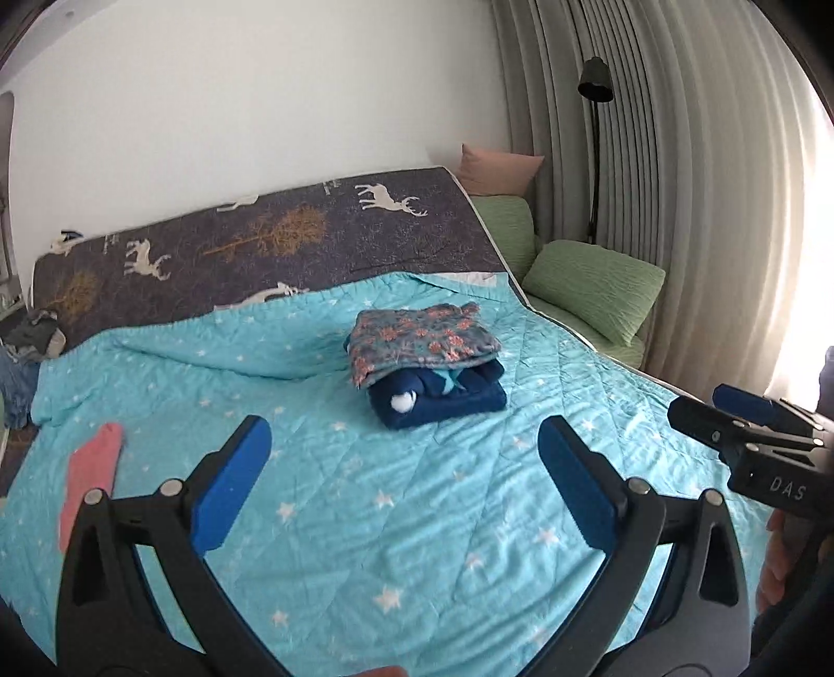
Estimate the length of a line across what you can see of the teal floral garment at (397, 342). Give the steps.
Actual span ≈ 20.1 cm
Edges: (348, 352), (482, 326)
Apparent span = √((482 − 348)² + (352 − 326)²) = 136 px
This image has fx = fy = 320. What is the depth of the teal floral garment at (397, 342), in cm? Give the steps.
Depth = focal length × actual span / apparent span = 320 × 20.1 / 136 = 47.3 cm
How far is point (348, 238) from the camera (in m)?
1.03
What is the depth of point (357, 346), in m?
0.47
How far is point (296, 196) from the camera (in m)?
1.08
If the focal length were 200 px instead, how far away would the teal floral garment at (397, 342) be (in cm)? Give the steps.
Depth = focal length × actual span / apparent span = 200 × 20.1 / 136 = 29.6 cm
